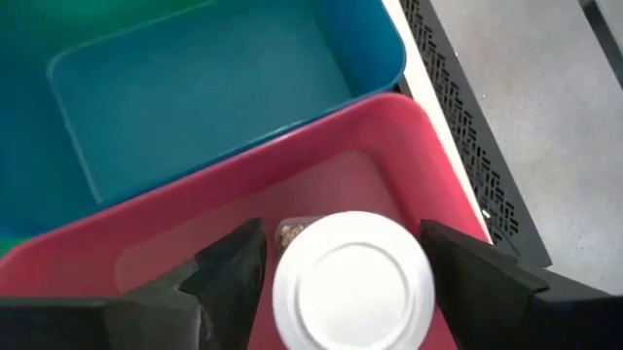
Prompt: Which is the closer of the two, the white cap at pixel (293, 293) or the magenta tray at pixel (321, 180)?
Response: white cap

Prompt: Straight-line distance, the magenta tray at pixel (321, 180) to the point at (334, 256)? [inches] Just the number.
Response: 4.4

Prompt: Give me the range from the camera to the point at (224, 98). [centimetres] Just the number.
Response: 19.6

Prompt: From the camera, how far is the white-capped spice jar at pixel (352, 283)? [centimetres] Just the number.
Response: 8.2

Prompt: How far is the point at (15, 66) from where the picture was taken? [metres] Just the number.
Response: 0.165

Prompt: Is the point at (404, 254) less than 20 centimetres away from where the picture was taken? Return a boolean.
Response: true

